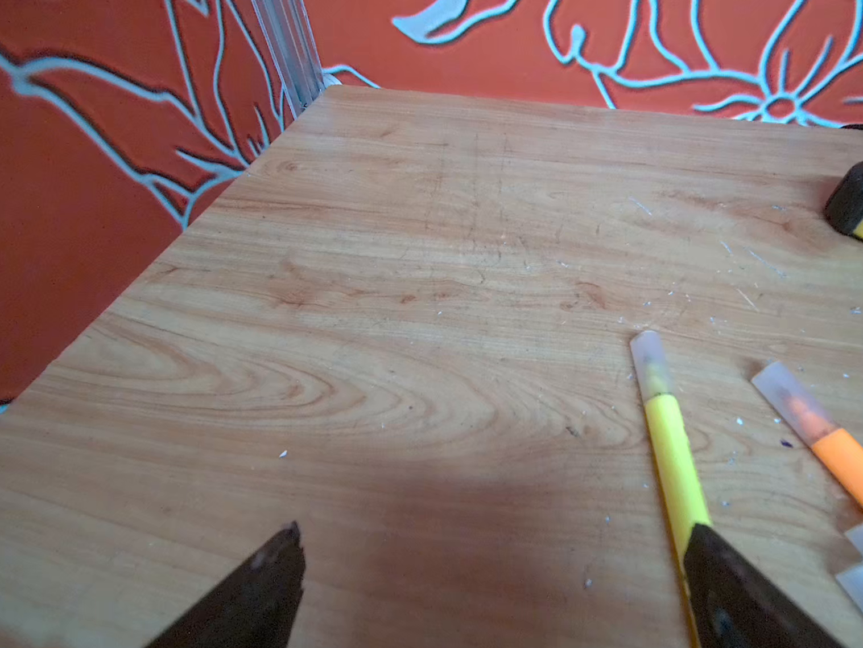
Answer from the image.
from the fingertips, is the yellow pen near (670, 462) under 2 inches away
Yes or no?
No

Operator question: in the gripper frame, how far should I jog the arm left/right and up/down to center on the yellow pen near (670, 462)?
Right by 3.1 inches; down by 1.3 inches

